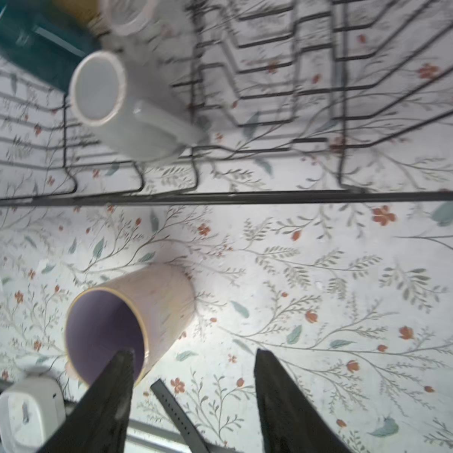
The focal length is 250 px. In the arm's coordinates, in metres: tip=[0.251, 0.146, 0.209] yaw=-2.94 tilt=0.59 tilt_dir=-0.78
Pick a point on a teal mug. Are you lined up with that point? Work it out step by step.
Teal mug: at (36, 36)
Going straight down, the gripper lands at: (257, 273)
Offset right in the picture ≈ -0.198 m
Offset up in the picture ≈ 0.221 m
Picture right, in the arm's axes = (cos(yaw), sin(yaw)) = (cos(-2.94), sin(-2.94)) = (-0.980, -0.200)
Picture up, in the arm's axes = (-sin(yaw), cos(yaw)) = (0.200, -0.980)
Move = offset right * picture right + offset up * picture up = -0.198 * (-0.980, -0.200) + 0.221 * (0.200, -0.980) = (0.238, -0.177) m
New position = tip + move = (0.251, 0.146) + (0.238, -0.177) = (0.489, -0.031) m
Distance to move = sqrt(0.238^2 + (-0.177)^2) = 0.297 m
Lined up (within 0.02 m)? 0.297 >= 0.02, so no
